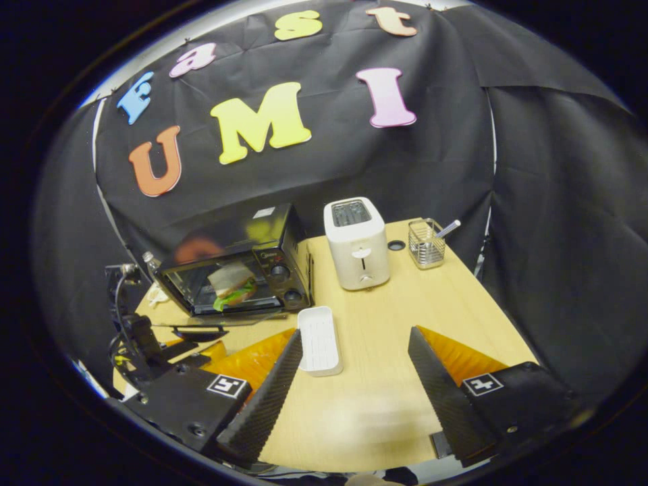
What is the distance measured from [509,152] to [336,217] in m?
0.762

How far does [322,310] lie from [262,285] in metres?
0.177

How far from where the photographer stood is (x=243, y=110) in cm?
61.7

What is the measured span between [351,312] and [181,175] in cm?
88.6

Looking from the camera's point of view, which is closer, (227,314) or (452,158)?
(227,314)

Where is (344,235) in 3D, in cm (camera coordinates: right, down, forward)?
(4.1, -1.7, 42.3)

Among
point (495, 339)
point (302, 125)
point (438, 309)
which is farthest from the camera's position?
point (302, 125)

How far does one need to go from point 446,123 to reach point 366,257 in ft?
2.244

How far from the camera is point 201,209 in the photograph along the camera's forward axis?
31.67 inches

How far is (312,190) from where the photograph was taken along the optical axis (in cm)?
77.3

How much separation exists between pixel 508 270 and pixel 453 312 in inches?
27.13

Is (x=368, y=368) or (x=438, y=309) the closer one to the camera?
(x=368, y=368)

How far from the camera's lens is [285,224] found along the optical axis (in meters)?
0.445

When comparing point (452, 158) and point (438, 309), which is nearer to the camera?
point (438, 309)

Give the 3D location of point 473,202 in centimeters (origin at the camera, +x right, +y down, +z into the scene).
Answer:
(65.0, -20.8, 76.2)

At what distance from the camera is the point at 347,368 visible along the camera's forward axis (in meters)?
0.317

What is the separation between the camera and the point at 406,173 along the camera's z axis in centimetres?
72.2

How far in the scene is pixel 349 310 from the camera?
443mm

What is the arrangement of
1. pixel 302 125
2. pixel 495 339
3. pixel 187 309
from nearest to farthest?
pixel 495 339 < pixel 187 309 < pixel 302 125

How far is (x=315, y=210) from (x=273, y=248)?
1.530 ft

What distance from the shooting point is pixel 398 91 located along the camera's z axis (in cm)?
55.1

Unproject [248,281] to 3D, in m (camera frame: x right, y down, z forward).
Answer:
(-0.190, 0.107, 0.500)

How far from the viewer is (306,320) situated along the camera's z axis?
1.381 feet
